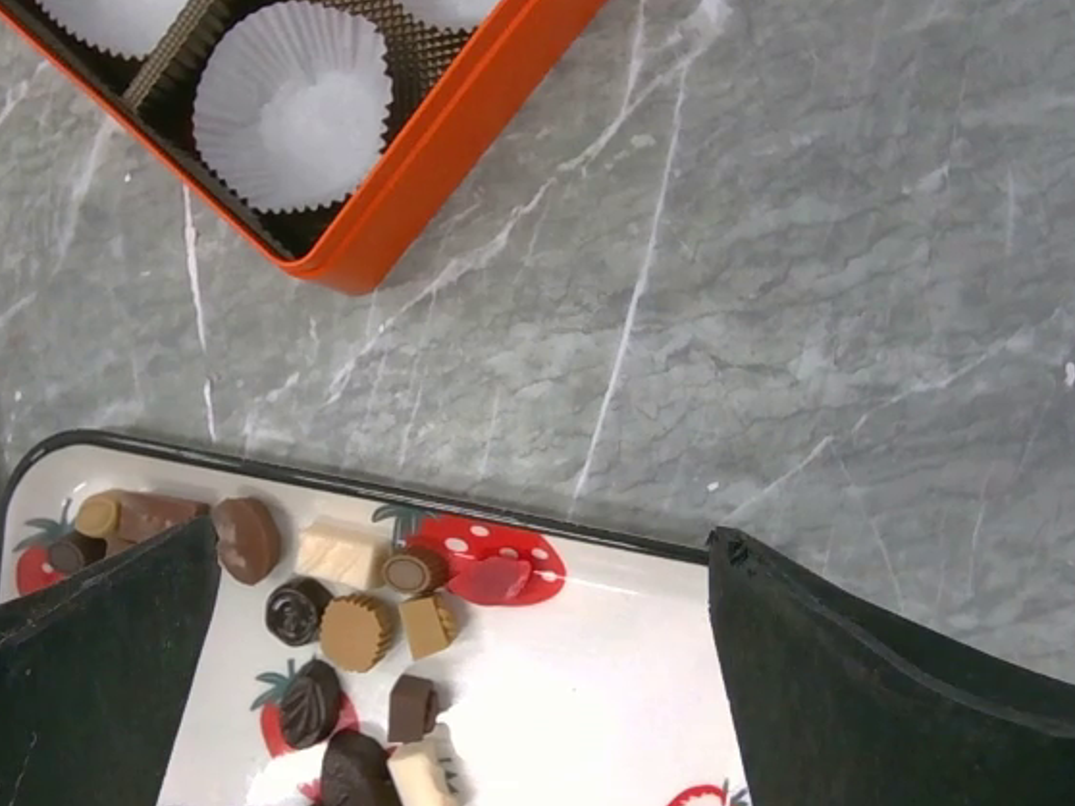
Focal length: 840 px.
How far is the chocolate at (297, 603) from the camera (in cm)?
35.8
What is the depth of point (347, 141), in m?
0.33
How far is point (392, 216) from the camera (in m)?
0.32
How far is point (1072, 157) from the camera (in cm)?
29.1
